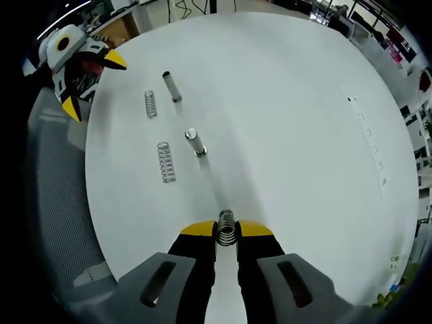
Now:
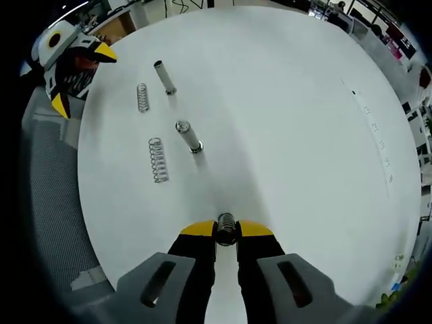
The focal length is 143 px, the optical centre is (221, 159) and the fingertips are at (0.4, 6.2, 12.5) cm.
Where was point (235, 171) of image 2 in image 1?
[236, 174]
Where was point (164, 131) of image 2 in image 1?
[171, 136]
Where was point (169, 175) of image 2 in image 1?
[175, 176]
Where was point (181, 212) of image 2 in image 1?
[185, 212]
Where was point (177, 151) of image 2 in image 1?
[183, 154]
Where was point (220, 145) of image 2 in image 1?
[222, 148]
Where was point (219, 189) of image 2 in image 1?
[221, 190]
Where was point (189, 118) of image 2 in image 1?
[194, 125]
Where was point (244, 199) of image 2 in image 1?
[244, 200]
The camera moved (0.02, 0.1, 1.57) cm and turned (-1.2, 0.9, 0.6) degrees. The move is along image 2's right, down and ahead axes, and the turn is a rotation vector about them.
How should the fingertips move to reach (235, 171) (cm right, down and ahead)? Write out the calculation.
In image 1: (236, 174)
Lens distortion: small
With the camera's turn undone = (236, 174) rotated by (1.2, -0.9, -0.6) degrees = (234, 171)
Parallax in x = 234 − 235 = -1 px, too small to triangulate
Estimated depth ≈ 15.5 cm
Right of the camera = (x − centre x) × depth ÷ focal length = (235 − 221) × 15.5 ÷ 143 = 1.5 cm
Down from the camera = (y − centre y) × depth ÷ focal length = (171 − 159) × 15.5 ÷ 143 = 1.3 cm
From the fingertips = (right, down, depth) − fingertips = (1.5, 1.3, 15.5) − (0.4, 6.2, 12.5) = (1.1, -4.9, 3.0) cm
Would the fingertips close on that exact spot? no
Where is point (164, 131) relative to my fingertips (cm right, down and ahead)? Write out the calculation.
In image 1: (171, 136)
Lens distortion: small
With the camera's turn undone = (171, 136) rotated by (1.2, -0.9, -0.6) degrees = (168, 133)
Parallax in x = 168 − 164 = 4 px, too small to triangulate
Estimated depth ≈ 16.9 cm
Right of the camera ≈ -7.3 cm
Down from the camera ≈ -3.5 cm
From the fingertips = (right, down, depth) − fingertips = (-7.3, -3.5, 16.9) − (0.4, 6.2, 12.5) = (-7.7, -9.7, 4.4) cm
Would the fingertips close on that exact spot? no
